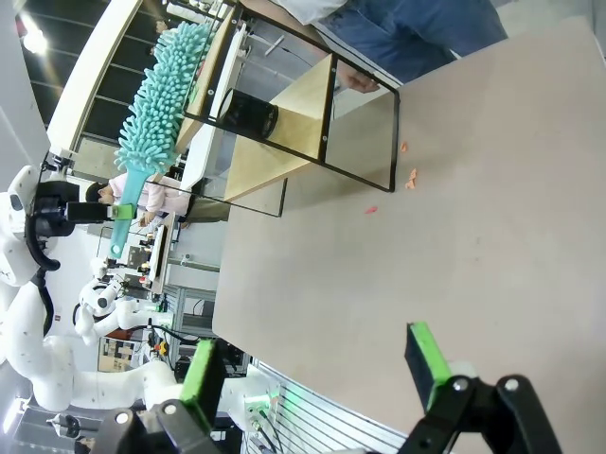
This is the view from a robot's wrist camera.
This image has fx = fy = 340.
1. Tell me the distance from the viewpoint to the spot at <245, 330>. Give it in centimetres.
about 94.0 centimetres
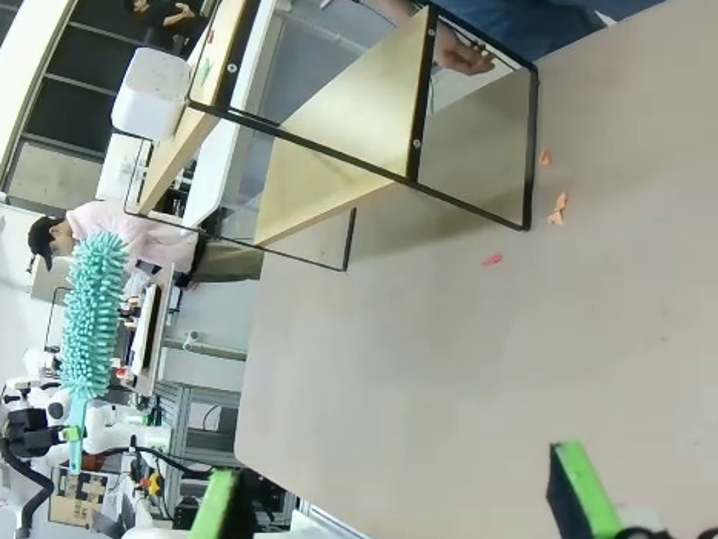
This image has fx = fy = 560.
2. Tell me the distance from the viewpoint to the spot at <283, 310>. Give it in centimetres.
about 109.3 centimetres
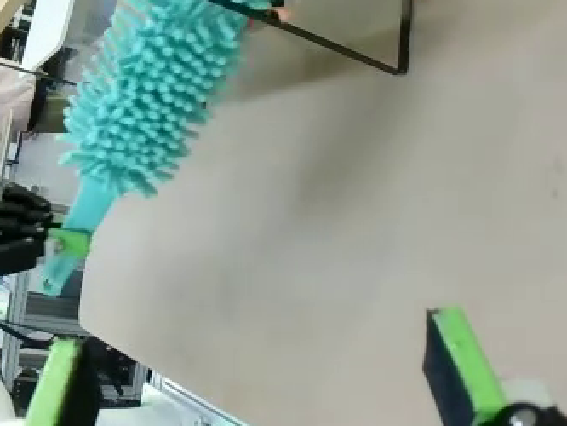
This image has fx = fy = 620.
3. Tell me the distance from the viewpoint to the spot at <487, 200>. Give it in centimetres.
about 47.1 centimetres
